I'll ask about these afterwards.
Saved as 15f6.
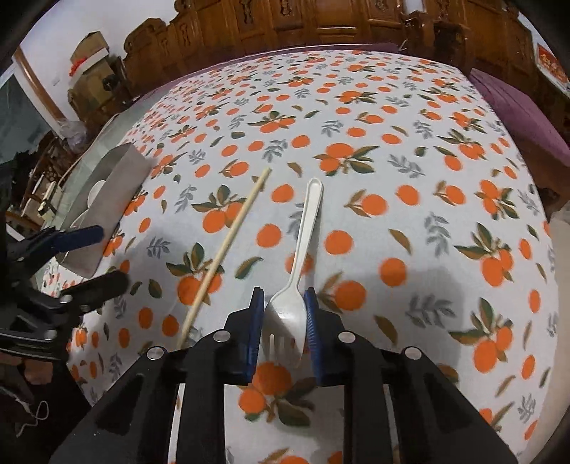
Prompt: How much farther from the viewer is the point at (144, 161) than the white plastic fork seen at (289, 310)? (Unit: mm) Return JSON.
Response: {"answer_mm": 151}

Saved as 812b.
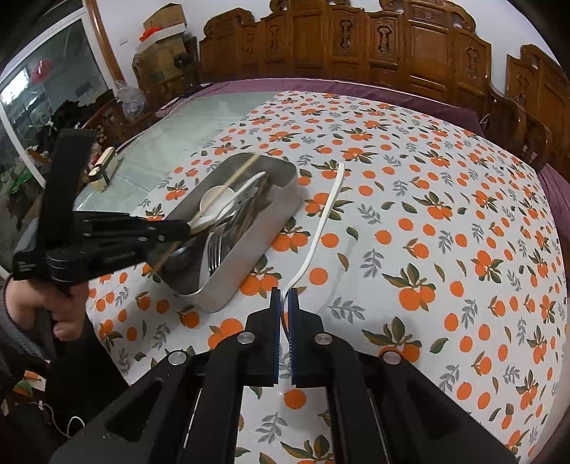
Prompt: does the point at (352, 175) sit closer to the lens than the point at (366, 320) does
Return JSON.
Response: {"answer": false}

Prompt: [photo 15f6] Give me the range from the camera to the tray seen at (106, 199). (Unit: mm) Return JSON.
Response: {"answer_mm": 221}

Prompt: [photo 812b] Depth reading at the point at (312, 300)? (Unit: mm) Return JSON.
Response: {"answer_mm": 223}

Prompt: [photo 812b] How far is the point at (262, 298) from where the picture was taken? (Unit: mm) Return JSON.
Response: {"answer_mm": 233}

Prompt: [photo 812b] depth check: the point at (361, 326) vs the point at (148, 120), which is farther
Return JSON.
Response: {"answer": "point at (148, 120)"}

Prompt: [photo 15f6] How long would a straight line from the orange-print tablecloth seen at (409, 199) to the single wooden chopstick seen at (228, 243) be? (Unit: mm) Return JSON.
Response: {"answer_mm": 156}

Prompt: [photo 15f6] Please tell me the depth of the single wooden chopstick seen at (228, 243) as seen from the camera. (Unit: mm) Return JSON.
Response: {"answer_mm": 180}

